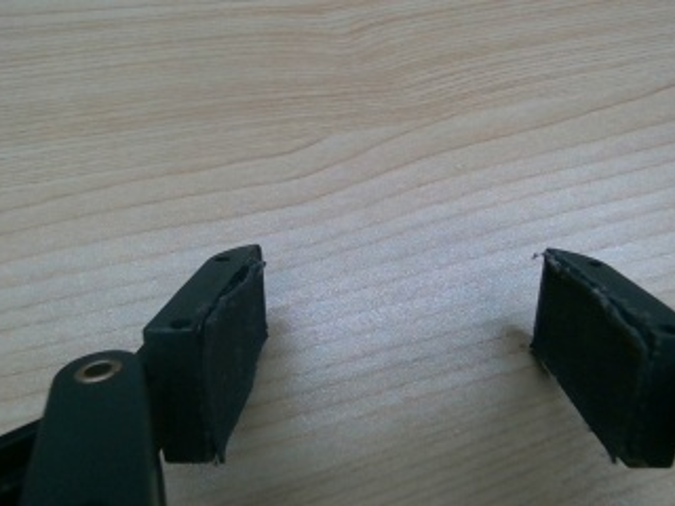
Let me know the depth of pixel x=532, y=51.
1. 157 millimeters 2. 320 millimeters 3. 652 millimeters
1. 157 millimeters

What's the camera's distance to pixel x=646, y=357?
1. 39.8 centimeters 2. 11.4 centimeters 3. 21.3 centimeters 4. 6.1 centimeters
4. 6.1 centimeters

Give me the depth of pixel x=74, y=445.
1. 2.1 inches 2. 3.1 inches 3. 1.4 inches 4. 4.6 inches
1. 2.1 inches

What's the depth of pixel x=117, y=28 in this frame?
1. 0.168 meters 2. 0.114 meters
1. 0.168 meters

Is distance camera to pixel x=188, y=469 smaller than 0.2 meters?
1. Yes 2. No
1. Yes

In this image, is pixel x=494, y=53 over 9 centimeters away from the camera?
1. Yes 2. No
1. Yes

